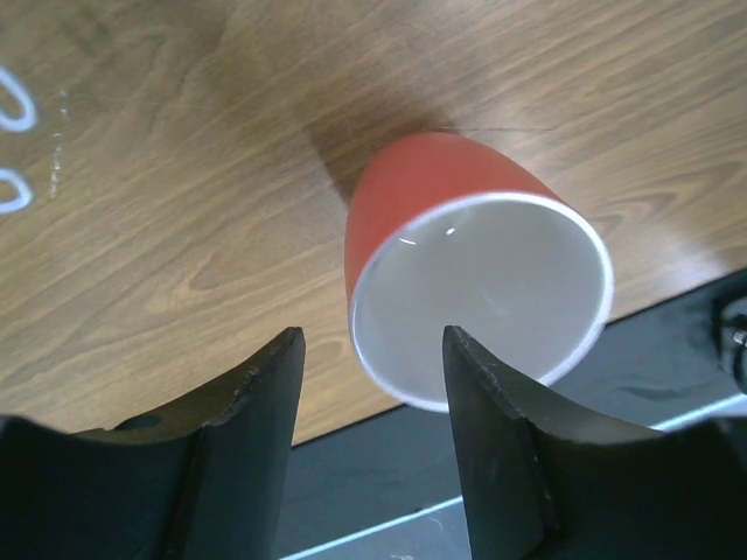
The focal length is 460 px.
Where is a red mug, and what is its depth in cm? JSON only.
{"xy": [460, 239], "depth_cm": 22.6}
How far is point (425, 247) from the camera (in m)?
0.235
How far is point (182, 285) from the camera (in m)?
0.242
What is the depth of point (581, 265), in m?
0.145
